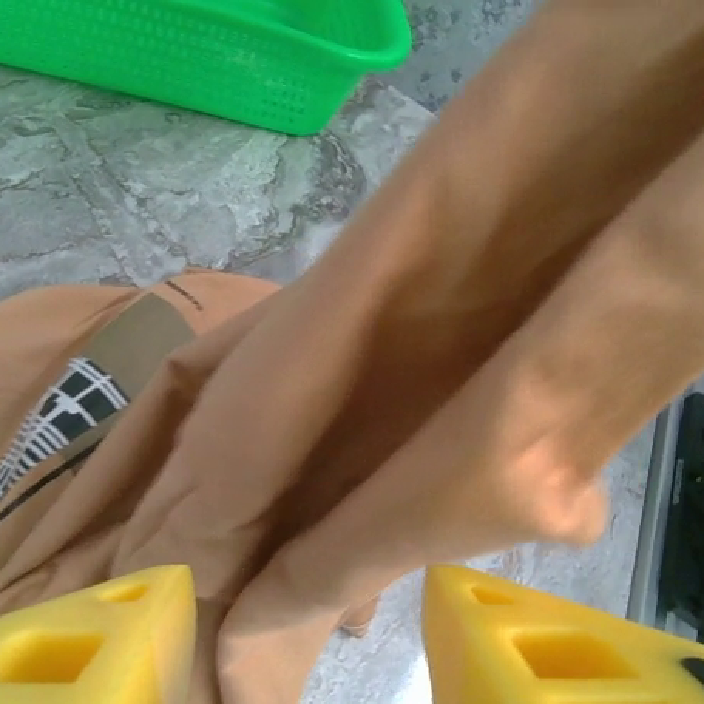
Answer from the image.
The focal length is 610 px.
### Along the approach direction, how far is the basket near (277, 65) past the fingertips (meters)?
Approximately 0.398 m.

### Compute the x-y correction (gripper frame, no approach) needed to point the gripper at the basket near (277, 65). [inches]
It's 0.8 in left and 3.3 in up in the gripper's frame.

